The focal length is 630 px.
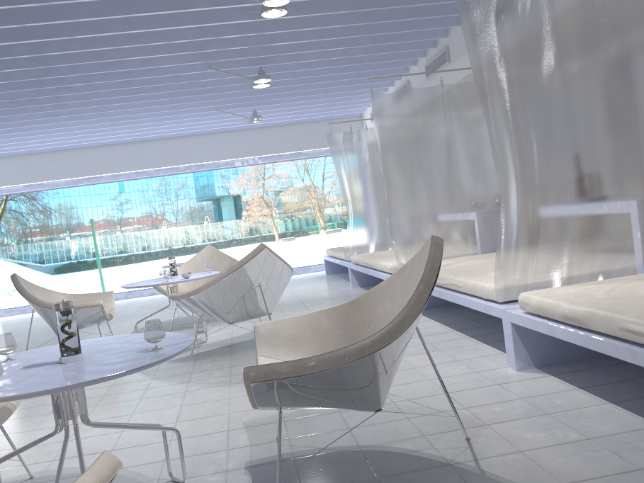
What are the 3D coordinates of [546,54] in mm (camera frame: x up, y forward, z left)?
(917, 3115, -1104)

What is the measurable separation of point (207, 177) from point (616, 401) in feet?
32.9

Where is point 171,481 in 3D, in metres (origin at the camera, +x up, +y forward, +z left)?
(-0.87, 2.26, 0.55)

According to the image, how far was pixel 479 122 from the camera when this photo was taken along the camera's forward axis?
5.38 m

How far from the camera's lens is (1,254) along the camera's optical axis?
11295 mm

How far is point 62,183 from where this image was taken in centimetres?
986

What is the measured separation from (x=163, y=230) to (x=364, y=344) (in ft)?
33.9

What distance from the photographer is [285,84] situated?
24.1ft

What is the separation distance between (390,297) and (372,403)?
51 cm

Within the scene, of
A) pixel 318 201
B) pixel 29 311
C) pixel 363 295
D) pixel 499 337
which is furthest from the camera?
pixel 318 201

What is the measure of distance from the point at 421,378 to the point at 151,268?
364 inches

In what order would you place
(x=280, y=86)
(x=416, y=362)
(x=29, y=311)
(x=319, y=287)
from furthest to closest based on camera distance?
1. (x=29, y=311)
2. (x=319, y=287)
3. (x=280, y=86)
4. (x=416, y=362)

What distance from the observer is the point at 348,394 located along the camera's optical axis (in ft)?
6.37

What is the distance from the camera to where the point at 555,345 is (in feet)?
10.2

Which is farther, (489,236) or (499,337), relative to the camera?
(489,236)

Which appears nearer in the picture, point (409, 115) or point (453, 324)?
point (453, 324)

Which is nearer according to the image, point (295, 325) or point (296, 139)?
point (295, 325)

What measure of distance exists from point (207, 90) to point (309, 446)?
18.3ft

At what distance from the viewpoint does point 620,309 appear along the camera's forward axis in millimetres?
2297

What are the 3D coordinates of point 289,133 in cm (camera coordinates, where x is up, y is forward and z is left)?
(175, 1019, 53)

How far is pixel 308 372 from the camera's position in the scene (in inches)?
70.6

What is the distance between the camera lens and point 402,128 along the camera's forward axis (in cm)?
531

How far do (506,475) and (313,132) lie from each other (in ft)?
28.5
